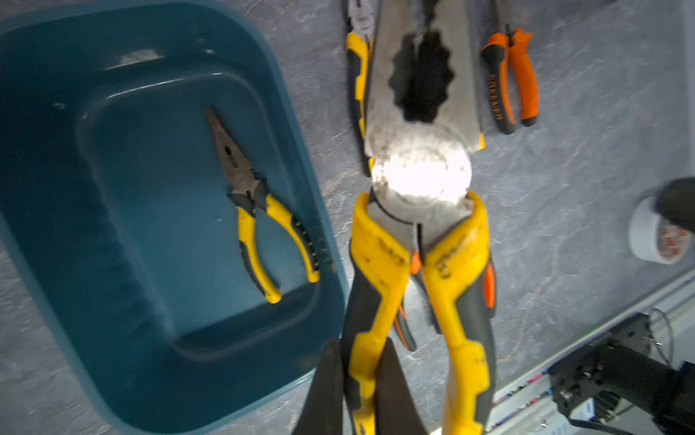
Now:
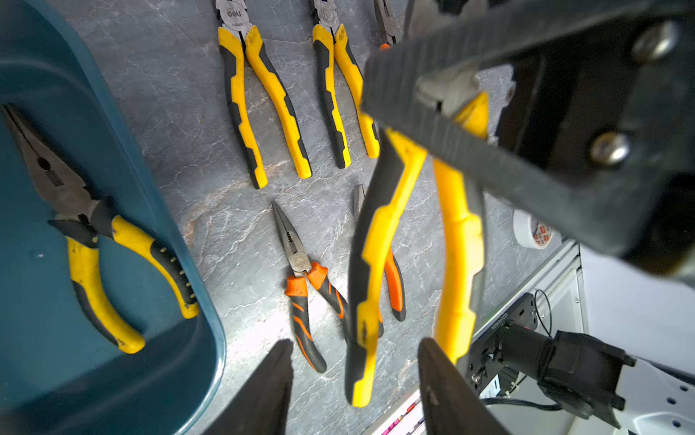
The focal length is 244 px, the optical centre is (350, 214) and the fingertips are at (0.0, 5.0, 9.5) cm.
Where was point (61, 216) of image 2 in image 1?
[235, 191]
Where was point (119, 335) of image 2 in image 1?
[266, 287]
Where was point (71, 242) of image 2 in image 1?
[241, 211]
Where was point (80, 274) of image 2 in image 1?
[245, 236]
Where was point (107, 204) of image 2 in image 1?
[263, 184]
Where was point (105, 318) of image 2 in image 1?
[258, 273]
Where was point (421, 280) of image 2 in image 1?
[513, 280]
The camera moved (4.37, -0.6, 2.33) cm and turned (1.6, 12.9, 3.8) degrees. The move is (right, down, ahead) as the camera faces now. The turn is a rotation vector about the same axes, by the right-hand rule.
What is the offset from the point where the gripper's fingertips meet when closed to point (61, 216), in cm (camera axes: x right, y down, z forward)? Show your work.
Same point in image 1: (235, 191)
Lens distortion: small
With the camera's turn undone = (235, 191) rotated by (-1.6, -12.9, -3.8) degrees = (157, 206)
Shift in x = 157 - 61 = 96 px
Pixels from centre = 157 - 350 = -193 px
Depth = (focal length * move right - pixels from centre * move ahead) / shift = (244 * 4.37 - (-193) * 2.33) / 96 = (1066.28 - (-449.69)) / 96 = 1515.97 / 96 = 15.8 cm
Right of the camera = (x - centre x) * depth / focal length = (61 - 350) * 15.8 / 244 = -18.7 cm
Down from the camera = (y - centre y) * depth / focal length = (216 - 214) * 15.8 / 244 = 0.1 cm
Offset = (right, down, depth) - fingertips = (-18.7, 0.1, 15.8) - (0.0, 5.0, 9.5) = (-18.7, -4.9, 6.3) cm
Would the fingertips close on that exact spot? no
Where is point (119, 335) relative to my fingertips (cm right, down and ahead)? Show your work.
Same point in image 1: (266, 287)
Lens distortion: small
With the camera's turn undone = (266, 287) rotated by (-1.6, -12.9, -3.8) degrees = (203, 311)
Shift in x = 203 - 119 = 84 px
Pixels from centre = 203 - 350 = -147 px
Depth = (focal length * move right - pixels from centre * move ahead) / shift = (244 * 4.37 - (-147) * 2.33) / 84 = (1066.28 - (-342.51)) / 84 = 1408.79 / 84 = 16.8 cm
Right of the camera ≈ -16.0 cm
Down from the camera ≈ 7.8 cm
Offset = (right, down, depth) - fingertips = (-16.0, 7.8, 16.8) - (0.0, 5.0, 9.5) = (-16.0, 2.8, 7.3) cm
Would the fingertips close on that exact spot? no
